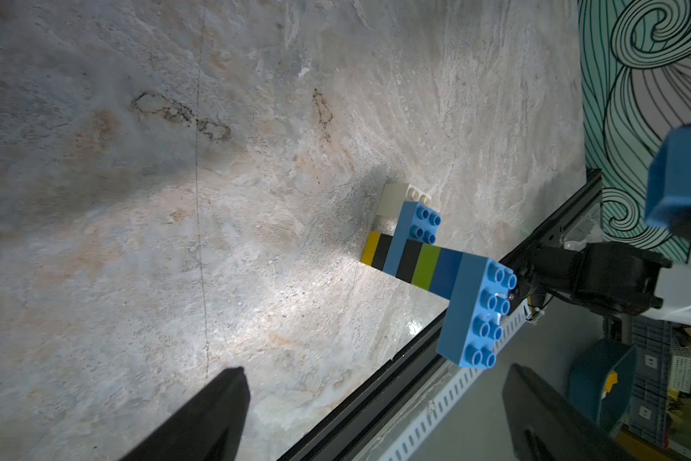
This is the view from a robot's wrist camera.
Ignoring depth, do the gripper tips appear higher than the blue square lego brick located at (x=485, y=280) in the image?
No.
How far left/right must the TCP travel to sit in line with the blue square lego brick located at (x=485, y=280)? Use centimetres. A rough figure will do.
Right 7cm.
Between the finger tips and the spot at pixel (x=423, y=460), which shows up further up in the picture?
The finger tips.
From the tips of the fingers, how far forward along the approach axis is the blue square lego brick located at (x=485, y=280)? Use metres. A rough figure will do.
0.07m.
